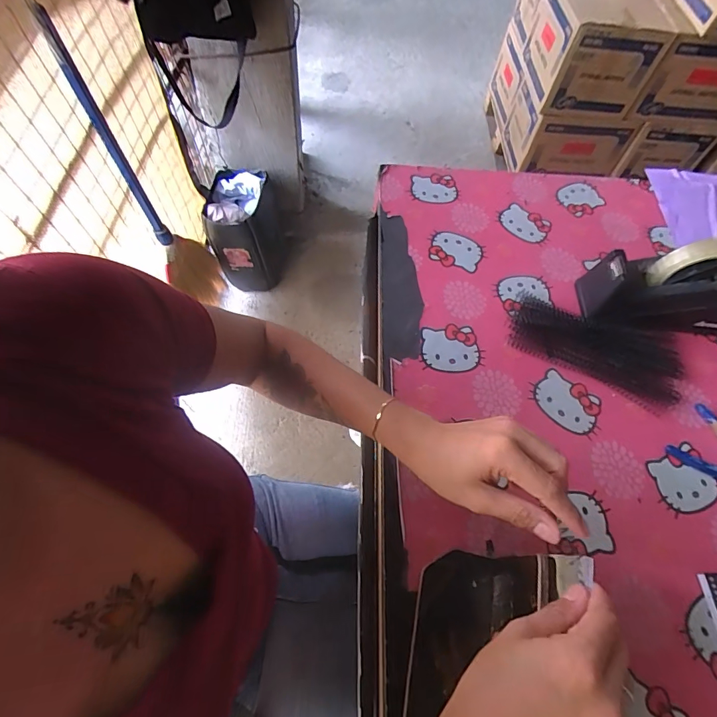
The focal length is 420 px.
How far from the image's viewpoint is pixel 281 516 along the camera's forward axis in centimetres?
63.1

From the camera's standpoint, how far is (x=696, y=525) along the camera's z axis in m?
0.481

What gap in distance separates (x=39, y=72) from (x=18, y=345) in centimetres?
79.3

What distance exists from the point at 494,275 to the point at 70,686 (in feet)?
2.073

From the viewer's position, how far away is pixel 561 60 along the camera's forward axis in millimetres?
1604

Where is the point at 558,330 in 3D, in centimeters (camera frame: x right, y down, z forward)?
(27.9, -3.9, 58.0)

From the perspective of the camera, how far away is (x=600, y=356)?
57.3 centimetres

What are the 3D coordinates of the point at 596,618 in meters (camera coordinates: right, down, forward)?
(0.153, 0.167, 0.268)

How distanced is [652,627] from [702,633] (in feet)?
0.172

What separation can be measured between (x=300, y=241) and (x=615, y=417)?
1566mm

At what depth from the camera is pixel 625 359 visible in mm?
572

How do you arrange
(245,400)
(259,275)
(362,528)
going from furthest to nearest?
(259,275), (245,400), (362,528)

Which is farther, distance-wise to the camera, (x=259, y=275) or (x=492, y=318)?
(x=259, y=275)

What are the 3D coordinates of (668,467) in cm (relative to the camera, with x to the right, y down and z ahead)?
(38.2, 13.4, 51.2)

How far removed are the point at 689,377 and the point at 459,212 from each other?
41.9 centimetres

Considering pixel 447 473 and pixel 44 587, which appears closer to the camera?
pixel 44 587

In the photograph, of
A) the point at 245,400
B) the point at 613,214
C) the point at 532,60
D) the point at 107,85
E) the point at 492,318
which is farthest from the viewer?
the point at 532,60

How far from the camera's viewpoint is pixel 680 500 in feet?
1.621

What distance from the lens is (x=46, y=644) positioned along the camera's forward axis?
18.6 centimetres

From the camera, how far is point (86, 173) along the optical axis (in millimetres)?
842

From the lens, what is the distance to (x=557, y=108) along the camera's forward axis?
5.676ft

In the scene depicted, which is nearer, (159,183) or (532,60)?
(159,183)

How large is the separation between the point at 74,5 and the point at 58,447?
0.992m
